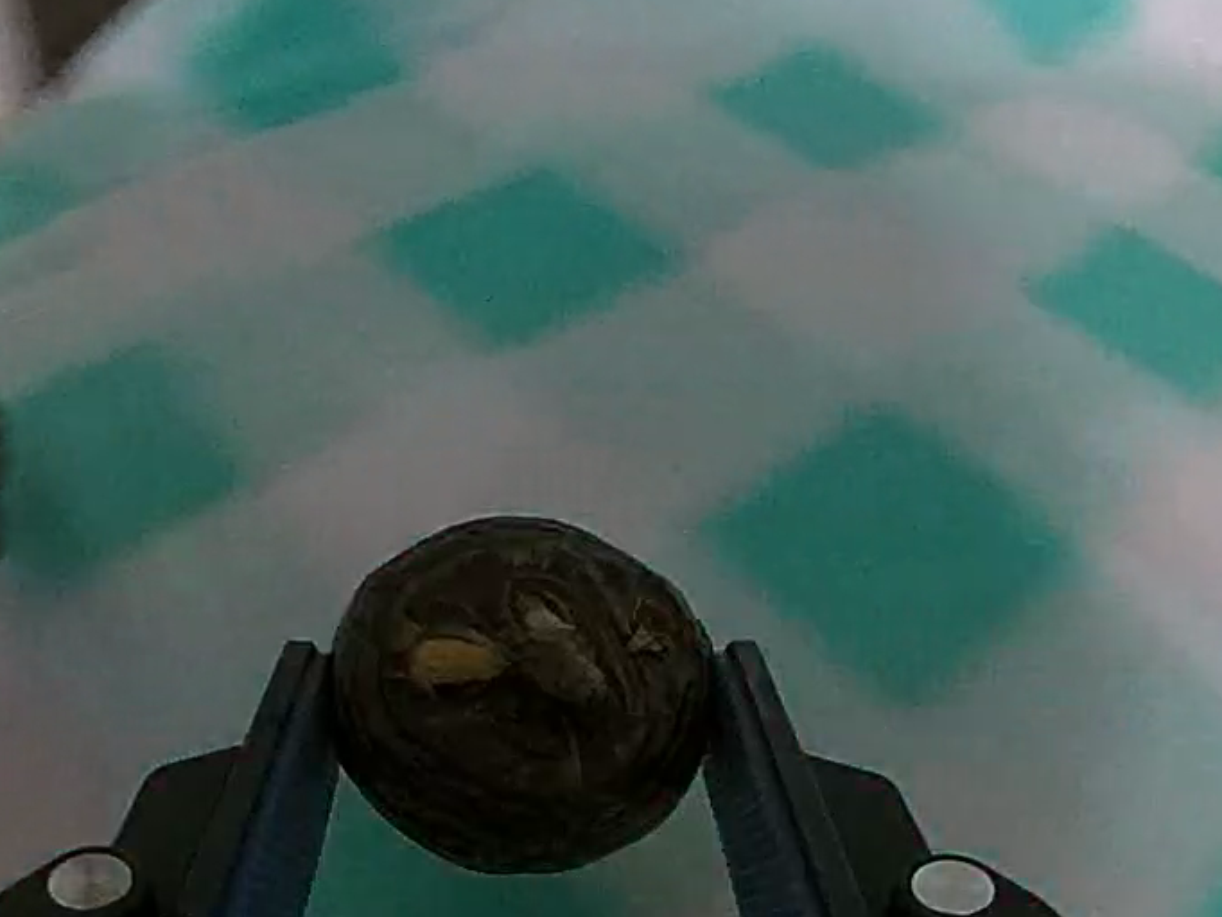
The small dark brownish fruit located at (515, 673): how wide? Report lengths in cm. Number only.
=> 3.9
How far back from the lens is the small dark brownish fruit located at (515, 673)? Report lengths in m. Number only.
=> 0.108
